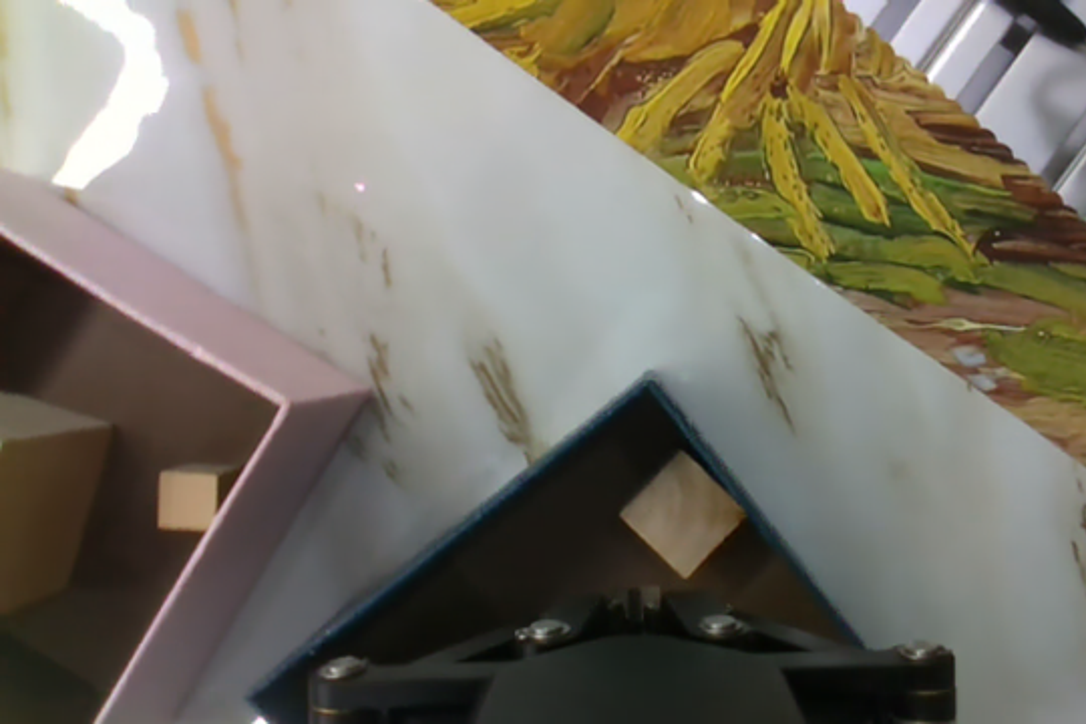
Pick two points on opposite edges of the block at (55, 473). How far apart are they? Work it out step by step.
Real size ≈ 6.5 cm
Edges: (55, 407), (55, 592)
Size in pixels = 592 - 407 = 185 px
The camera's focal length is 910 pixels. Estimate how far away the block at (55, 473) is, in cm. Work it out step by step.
Distance from the camera = focal length * real size / size in pixels = 910 * 6.5 / 185 = 32.0 cm
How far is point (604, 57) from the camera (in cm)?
32.4
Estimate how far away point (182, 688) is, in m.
0.317
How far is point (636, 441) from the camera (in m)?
0.323
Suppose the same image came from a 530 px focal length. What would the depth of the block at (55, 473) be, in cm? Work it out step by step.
Distance from the camera = focal length * real size / size in pixels = 530 * 6.5 / 185 = 18.6 cm
